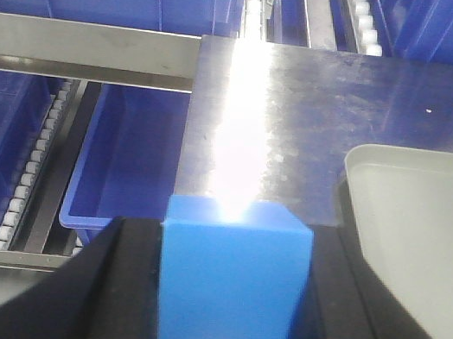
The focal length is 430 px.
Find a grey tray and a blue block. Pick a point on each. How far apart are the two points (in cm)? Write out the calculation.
Grey tray: at (438, 233), depth ~ 34.7 cm
Blue block: at (235, 284), depth ~ 9.6 cm
Offset in the image plane ~ 17.3 cm
Depth offset = 34.7 - 9.6 = 25.1 cm
Total distance = sqrt(offset in the image plane**2 + depth offset**2) = sqrt(17.3**2 + 25.1**2) = 30.5 cm
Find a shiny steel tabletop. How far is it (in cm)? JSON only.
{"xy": [298, 112], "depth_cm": 43.2}
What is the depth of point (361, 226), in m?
0.339
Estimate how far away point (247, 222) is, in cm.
9.4
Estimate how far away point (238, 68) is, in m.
0.473
